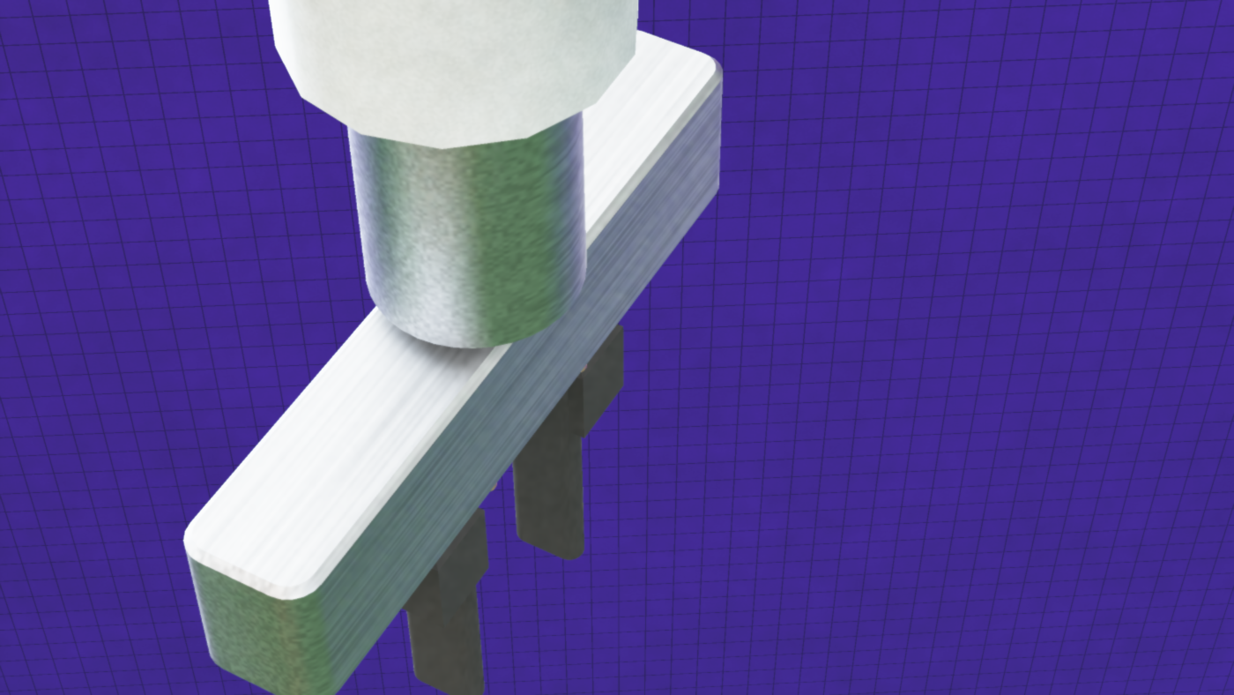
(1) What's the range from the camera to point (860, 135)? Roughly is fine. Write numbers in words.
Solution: twenty-nine inches
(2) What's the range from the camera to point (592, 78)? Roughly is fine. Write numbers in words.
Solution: fifteen inches
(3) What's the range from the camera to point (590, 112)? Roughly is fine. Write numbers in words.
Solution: eighteen inches
